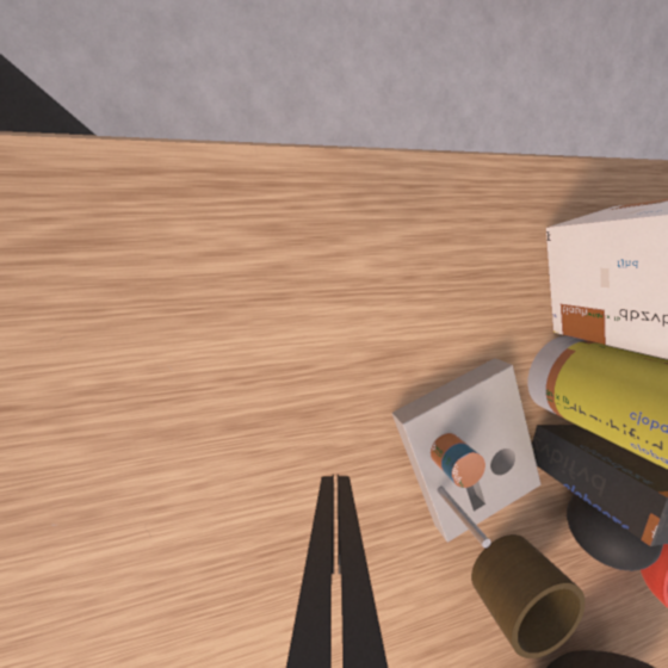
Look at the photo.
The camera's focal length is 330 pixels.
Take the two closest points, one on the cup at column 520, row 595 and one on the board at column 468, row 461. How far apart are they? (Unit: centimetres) approximately 4.6 cm
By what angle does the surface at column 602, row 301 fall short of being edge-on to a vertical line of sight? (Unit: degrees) approximately 0 degrees
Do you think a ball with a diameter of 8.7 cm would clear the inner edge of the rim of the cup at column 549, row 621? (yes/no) no
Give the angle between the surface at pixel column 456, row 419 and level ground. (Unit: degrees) approximately 0 degrees
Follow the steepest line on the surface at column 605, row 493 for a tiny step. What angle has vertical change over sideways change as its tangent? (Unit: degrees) approximately 90 degrees
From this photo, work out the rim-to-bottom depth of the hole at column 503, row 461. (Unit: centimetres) approximately 1.3 cm
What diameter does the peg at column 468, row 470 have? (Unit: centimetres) approximately 2.2 cm
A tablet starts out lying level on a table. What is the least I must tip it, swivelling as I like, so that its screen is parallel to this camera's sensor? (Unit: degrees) approximately 20 degrees
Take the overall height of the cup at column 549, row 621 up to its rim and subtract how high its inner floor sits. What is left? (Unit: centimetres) approximately 4.2 cm
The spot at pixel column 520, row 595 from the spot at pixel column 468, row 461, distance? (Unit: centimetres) approximately 12.5 cm
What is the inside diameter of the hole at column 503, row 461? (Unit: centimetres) approximately 2.1 cm
